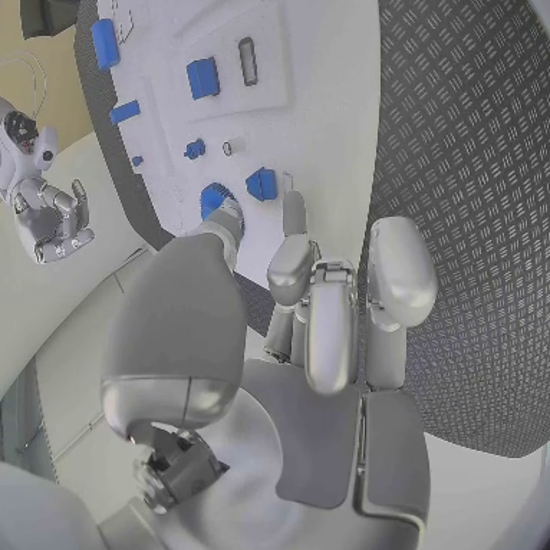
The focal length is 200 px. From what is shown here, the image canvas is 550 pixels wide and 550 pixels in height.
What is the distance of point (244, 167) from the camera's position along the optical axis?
6.05 inches

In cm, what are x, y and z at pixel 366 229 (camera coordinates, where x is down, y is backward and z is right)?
(-2.4, -12.7, 6.4)

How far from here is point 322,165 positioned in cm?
11.8

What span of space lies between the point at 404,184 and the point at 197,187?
0.207 m

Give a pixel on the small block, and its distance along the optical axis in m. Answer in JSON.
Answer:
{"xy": [262, 184], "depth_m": 0.146}

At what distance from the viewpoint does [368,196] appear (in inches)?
4.39

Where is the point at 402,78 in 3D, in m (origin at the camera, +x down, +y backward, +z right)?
(-0.077, -0.067, 0.068)

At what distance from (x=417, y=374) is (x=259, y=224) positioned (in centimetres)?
20.8

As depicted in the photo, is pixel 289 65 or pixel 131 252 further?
pixel 131 252

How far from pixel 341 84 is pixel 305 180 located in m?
0.058

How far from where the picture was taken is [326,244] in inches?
6.03

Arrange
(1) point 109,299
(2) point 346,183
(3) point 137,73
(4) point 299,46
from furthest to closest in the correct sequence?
1. (1) point 109,299
2. (3) point 137,73
3. (2) point 346,183
4. (4) point 299,46

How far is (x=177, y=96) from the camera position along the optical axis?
14.1 cm

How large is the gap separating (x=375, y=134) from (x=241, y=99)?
87mm

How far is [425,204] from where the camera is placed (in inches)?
3.74

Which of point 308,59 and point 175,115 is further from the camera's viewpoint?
point 175,115

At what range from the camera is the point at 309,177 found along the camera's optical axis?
5.04 inches

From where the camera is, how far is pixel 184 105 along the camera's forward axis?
14.1 centimetres
